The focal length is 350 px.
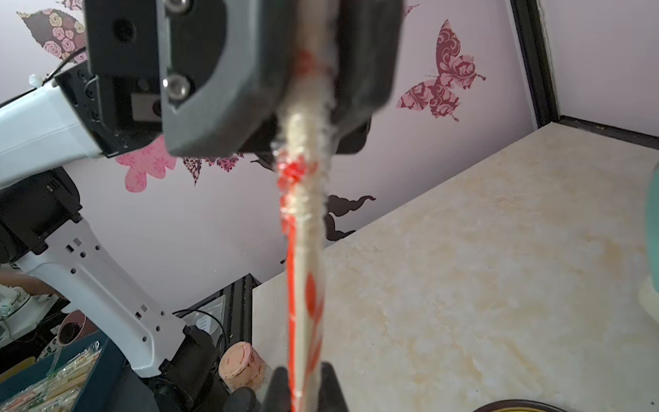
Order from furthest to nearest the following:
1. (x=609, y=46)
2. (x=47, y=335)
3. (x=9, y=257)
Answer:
(x=47, y=335) → (x=609, y=46) → (x=9, y=257)

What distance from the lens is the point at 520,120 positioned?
78.3 cm

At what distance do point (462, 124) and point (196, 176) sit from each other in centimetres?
57.3

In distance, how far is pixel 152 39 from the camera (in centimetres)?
10.3

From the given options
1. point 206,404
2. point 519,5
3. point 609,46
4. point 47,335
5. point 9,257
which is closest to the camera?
point 9,257

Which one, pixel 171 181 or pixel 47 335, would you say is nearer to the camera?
pixel 171 181

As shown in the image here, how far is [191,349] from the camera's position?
43.6 cm

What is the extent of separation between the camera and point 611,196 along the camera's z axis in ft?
1.722

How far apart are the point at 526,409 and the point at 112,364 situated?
0.696 meters

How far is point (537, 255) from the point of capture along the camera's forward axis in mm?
499

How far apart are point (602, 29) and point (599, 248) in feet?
1.172

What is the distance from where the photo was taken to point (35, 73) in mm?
552

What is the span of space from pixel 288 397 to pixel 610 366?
16.27 inches

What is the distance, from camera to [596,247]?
18.60 inches

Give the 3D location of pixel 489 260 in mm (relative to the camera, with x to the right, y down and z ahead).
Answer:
(231, 73, 528)

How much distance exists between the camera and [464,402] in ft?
1.294

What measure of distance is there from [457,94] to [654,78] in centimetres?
29.1

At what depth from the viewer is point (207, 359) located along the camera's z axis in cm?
44.8

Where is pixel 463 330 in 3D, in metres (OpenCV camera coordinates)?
(0.168, 0.146, 0.460)

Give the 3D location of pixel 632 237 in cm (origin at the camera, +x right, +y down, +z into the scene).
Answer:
(37.4, 3.6, 46.0)

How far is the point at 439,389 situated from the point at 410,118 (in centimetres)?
48.8

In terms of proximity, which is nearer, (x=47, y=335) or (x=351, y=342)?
(x=351, y=342)

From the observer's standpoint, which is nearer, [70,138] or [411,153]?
[70,138]
